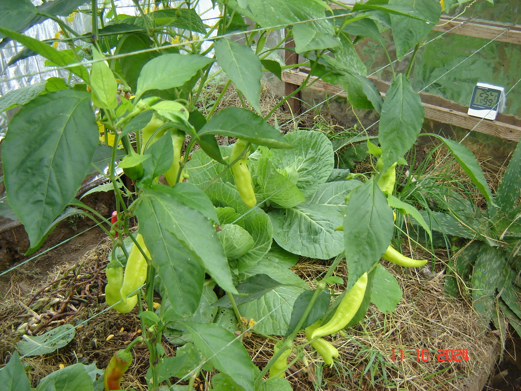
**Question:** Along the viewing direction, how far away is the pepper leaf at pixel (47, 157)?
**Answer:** 2.0 feet

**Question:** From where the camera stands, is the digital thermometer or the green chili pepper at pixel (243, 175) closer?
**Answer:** The green chili pepper

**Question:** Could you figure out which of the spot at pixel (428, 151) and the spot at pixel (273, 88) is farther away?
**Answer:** The spot at pixel (273, 88)

